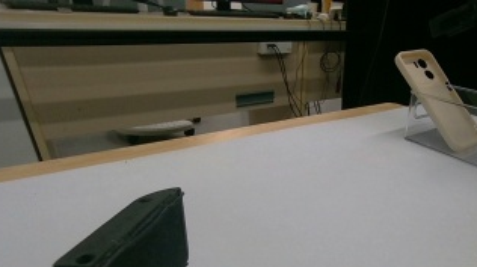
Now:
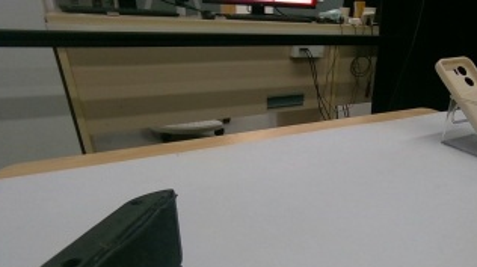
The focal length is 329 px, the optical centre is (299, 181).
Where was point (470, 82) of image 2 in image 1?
[430, 75]
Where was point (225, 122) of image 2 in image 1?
[195, 122]
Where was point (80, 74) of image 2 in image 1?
[31, 76]
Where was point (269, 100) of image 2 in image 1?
[238, 98]
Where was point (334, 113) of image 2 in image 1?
[305, 110]
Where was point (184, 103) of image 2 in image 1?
[149, 103]
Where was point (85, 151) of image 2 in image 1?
[41, 158]
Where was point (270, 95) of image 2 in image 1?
[239, 93]
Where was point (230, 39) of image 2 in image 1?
[192, 37]
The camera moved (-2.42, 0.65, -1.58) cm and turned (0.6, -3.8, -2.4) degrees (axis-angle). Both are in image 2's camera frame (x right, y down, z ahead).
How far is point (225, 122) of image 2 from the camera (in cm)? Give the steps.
Same point in image 1: (195, 122)
Lens distortion: small
With the camera's turn undone = (195, 122) rotated by (-0.6, 3.8, 2.4) degrees = (221, 123)
Disparity in x = 221 − 225 = -4 px, too small to triangulate
Depth ≈ 223.4 cm
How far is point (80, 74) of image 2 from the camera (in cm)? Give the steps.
Same point in image 1: (31, 76)
Lens distortion: small
With the camera's turn undone = (31, 76) rotated by (-0.6, 3.8, 2.4) degrees = (70, 75)
Disparity in x = 70 − 80 = -10 px
Pixels from centre = 70 − 299 = -229 px
Depth = (focal length × move right − pixels from centre × move ahead) ÷ disparity = (329 × (-2.42) − (-229) × (-1.58)) ÷ (-10) = (-796.18 − 361.82) ÷ (-10) = -1158 ÷ (-10) = 115.8 cm
